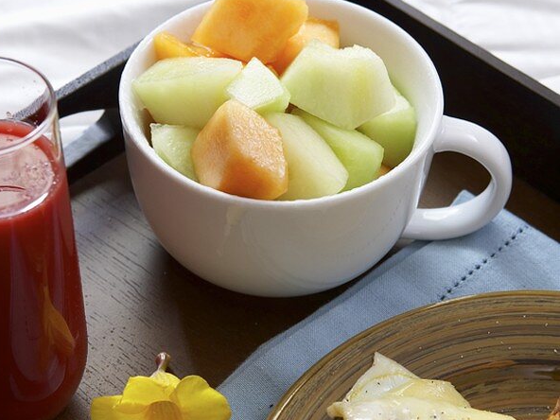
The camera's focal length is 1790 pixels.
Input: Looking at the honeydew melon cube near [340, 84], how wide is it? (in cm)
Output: Best guess: 2.8 cm.
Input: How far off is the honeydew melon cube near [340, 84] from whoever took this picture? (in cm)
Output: It's about 65.6 cm away.
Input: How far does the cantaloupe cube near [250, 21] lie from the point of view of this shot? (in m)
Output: Around 0.679 m.
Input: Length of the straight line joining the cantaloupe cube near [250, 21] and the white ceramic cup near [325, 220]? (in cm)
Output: I'd say 8.9 cm.
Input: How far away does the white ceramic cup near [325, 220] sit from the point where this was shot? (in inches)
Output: Depth: 25.4 in.
